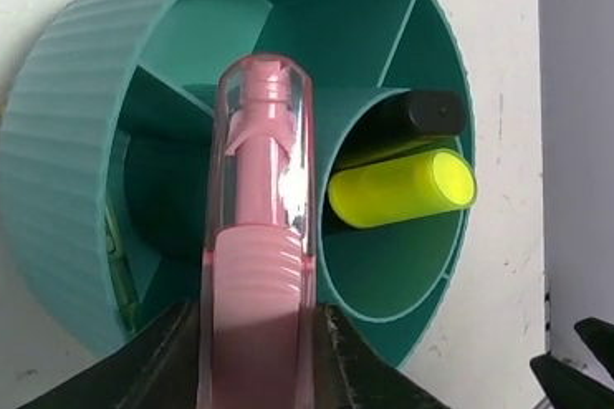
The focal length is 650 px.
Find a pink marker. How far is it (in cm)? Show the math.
Location: (260, 282)
Edge pixels: (205, 247), (312, 250)
Size in the image = √((312 - 205)² + (250 - 247)²) = 107 px
Actual size ≈ 2.4 cm
Depth = focal length × actual size / size in the image = 650 × 2.4 / 107 = 14.6 cm
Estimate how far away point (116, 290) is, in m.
0.155
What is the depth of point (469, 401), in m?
0.463
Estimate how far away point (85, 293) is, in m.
0.158
